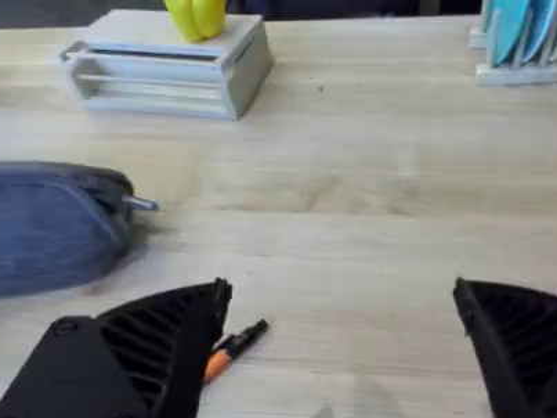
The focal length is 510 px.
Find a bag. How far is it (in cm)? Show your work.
Pixel: (2, 227)
Edges: (5, 163), (19, 293)
Size in pixels = sqrt((19 - 5)**2 + (293 - 163)**2) = 131 px
Real size ~ 10.1 cm
Distance from the camera = focal length * real size / size in pixels = 510 * 10.1 / 131 = 39.3 cm
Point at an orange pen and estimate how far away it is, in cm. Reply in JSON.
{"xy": [232, 345], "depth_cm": 34.8}
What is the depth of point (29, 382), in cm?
12.2
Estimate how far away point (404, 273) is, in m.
0.379
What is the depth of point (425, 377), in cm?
33.0
